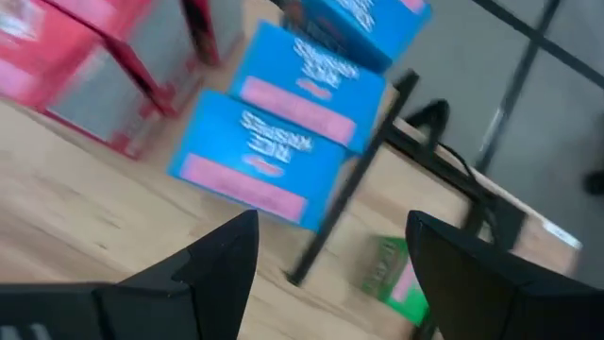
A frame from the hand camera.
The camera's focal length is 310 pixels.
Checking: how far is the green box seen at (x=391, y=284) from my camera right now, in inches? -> 11.9 inches.
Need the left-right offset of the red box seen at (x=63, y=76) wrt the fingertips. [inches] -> 4.5 inches left.
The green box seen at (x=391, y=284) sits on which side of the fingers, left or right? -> Right.
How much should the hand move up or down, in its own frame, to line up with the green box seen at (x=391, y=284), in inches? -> 6.1 inches down.
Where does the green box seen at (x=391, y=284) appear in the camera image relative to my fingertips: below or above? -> Below.
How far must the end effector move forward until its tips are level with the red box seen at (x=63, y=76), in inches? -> 1.5 inches.
